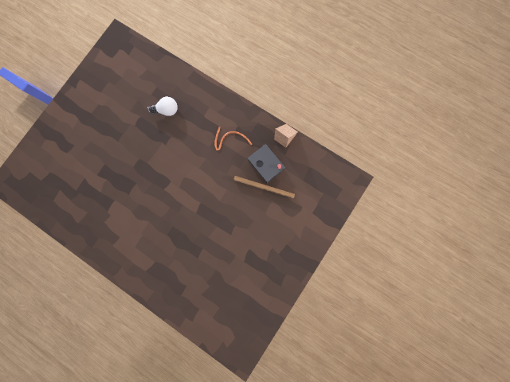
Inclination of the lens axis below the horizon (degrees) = 83 degrees
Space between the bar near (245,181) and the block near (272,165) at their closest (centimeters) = 0.9 centimetres
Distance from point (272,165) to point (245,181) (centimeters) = 9.4 centimetres
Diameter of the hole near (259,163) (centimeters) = 2.2 centimetres
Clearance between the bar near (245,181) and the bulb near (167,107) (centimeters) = 28.2 centimetres
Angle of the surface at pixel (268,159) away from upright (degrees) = 90 degrees
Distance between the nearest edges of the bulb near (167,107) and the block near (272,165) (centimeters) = 27.7 centimetres
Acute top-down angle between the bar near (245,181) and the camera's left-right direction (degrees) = 18 degrees
